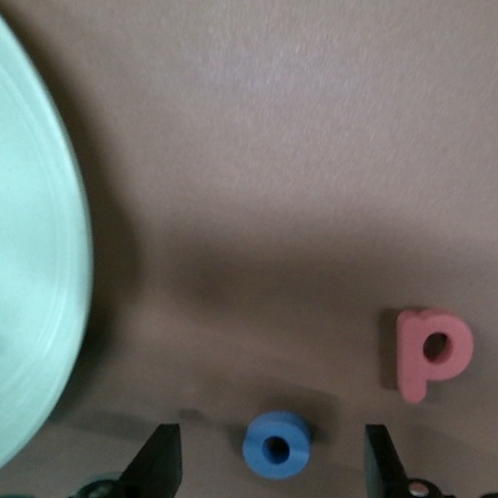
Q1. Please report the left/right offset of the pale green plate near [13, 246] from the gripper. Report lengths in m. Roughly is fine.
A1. left by 0.09 m

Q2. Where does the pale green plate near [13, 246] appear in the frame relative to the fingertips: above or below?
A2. above

